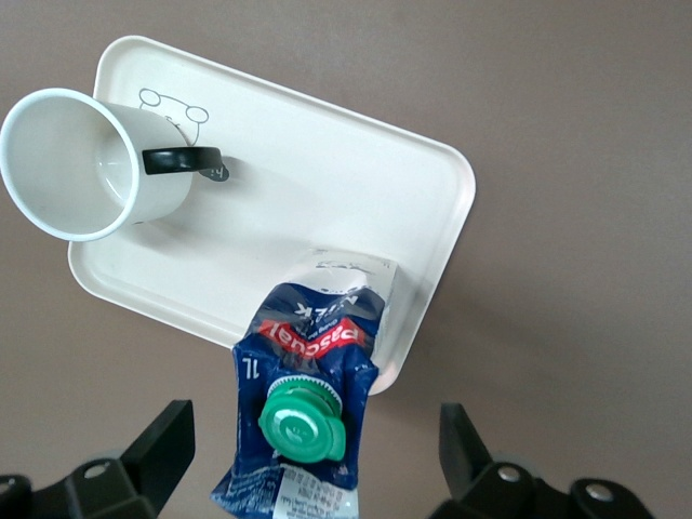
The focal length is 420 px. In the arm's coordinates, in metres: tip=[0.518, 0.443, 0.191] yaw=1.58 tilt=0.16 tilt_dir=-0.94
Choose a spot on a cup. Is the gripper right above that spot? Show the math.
Cup: at (84, 159)
Where the gripper would land: (321, 413)
Error right in the image ~ -0.216 m
Error up in the image ~ 0.106 m
Image right, in the arm's axes = (cos(yaw), sin(yaw)) = (cos(1.58), sin(1.58)) = (-0.009, 1.000)
Image up, in the arm's axes = (-sin(yaw), cos(yaw)) = (-1.000, -0.009)
Move = error right * image right + error up * image up = -0.216 * (-0.009, 1.000) + 0.106 * (-1.000, -0.009) = (-0.104, -0.217) m
Goal = tip + move = (0.518, 0.443) + (-0.104, -0.217) = (0.414, 0.226) m
Distance to move = sqrt((-0.104)**2 + (-0.217)**2) = 0.241 m
Lined up (within 0.02 m)? 0.241 >= 0.02, so no
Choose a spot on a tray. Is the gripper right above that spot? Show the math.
Tray: at (328, 177)
Where the gripper would land: (321, 413)
Error right in the image ~ -0.026 m
Error up in the image ~ 0.088 m
Image right, in the arm's axes = (cos(yaw), sin(yaw)) = (cos(1.58), sin(1.58)) = (-0.009, 1.000)
Image up, in the arm's axes = (-sin(yaw), cos(yaw)) = (-1.000, -0.009)
Move = error right * image right + error up * image up = -0.026 * (-0.009, 1.000) + 0.088 * (-1.000, -0.009) = (-0.088, -0.027) m
Goal = tip + move = (0.518, 0.443) + (-0.088, -0.027) = (0.430, 0.416) m
Distance to move = sqrt((-0.088)**2 + (-0.027)**2) = 0.092 m
Lined up (within 0.02 m)? 0.092 >= 0.02, so no
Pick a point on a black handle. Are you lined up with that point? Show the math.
Black handle: at (186, 159)
Where the gripper would land: (321, 413)
Error right in the image ~ -0.111 m
Error up in the image ~ 0.102 m
Image right, in the arm's axes = (cos(yaw), sin(yaw)) = (cos(1.58), sin(1.58)) = (-0.009, 1.000)
Image up, in the arm's axes = (-sin(yaw), cos(yaw)) = (-1.000, -0.009)
Move = error right * image right + error up * image up = -0.111 * (-0.009, 1.000) + 0.102 * (-1.000, -0.009) = (-0.101, -0.112) m
Goal = tip + move = (0.518, 0.443) + (-0.101, -0.112) = (0.417, 0.331) m
Distance to move = sqrt((-0.101)**2 + (-0.112)**2) = 0.151 m
Lined up (within 0.02 m)? 0.151 >= 0.02, so no
